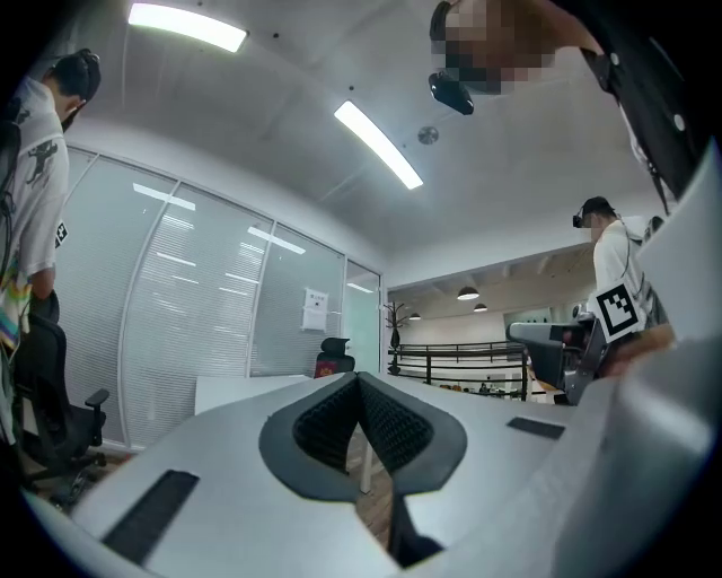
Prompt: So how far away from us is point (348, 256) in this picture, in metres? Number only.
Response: 2.49

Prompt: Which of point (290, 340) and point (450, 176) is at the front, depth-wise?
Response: point (290, 340)

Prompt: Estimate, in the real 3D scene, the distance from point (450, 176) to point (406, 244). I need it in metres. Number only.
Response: 1.43

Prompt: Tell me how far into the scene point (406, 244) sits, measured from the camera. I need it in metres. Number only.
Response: 3.12

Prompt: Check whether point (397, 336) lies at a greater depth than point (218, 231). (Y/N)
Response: Y

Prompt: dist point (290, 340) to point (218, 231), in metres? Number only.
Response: 1.28

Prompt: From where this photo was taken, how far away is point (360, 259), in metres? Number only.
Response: 2.69

